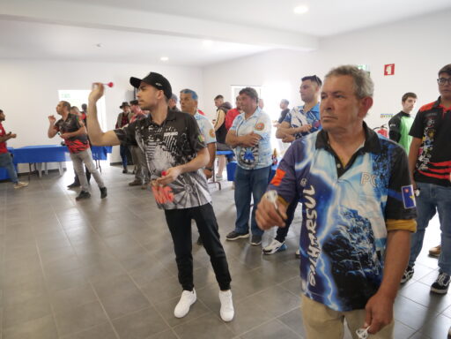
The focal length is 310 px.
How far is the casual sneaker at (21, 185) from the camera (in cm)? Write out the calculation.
Opposite edges: (13, 186), (28, 183)
Physical span parallel to the image plane ≈ 32.5 cm
Span in the image = sqrt((28 - 13)^2 + (186 - 183)^2) = 15 px
Distance = focal length * physical span / span in the image = 310 * 32.5 / 15 = 671.7 cm
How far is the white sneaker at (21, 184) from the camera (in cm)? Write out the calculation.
Opposite edges: (13, 187), (28, 183)
Physical span parallel to the image plane ≈ 32.0 cm
Span in the image = sqrt((28 - 13)^2 + (187 - 183)^2) = 16 px
Distance = focal length * physical span / span in the image = 310 * 32.0 / 16 = 620.0 cm
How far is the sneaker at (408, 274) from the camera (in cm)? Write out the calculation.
Opposite edges: (411, 266), (403, 284)
Physical span parallel to the image plane ≈ 16.9 cm
Span in the image = sqrt((411 - 403)^2 + (284 - 266)^2) = 20 px
Distance = focal length * physical span / span in the image = 310 * 16.9 / 20 = 261.9 cm
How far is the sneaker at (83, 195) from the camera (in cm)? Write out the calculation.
Opposite edges: (75, 197), (90, 195)
Physical span parallel to the image plane ≈ 27.5 cm
Span in the image = sqrt((90 - 75)^2 + (197 - 195)^2) = 15 px
Distance = focal length * physical span / span in the image = 310 * 27.5 / 15 = 568.3 cm
